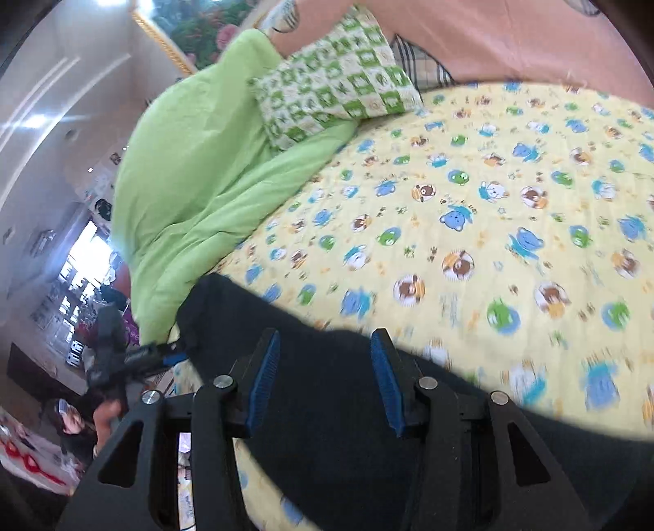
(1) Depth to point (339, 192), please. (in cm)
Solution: About 36.9 centimeters from the camera.
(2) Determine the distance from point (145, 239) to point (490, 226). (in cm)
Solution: Roughly 74.2 centimeters in a straight line.
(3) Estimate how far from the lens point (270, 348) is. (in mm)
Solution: It's about 98 millimeters away.
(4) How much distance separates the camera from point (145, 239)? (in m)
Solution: The depth is 0.556 meters.
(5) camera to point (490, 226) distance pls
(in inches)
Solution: 7.7 inches, roughly.
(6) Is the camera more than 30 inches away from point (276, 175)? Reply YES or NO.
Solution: NO
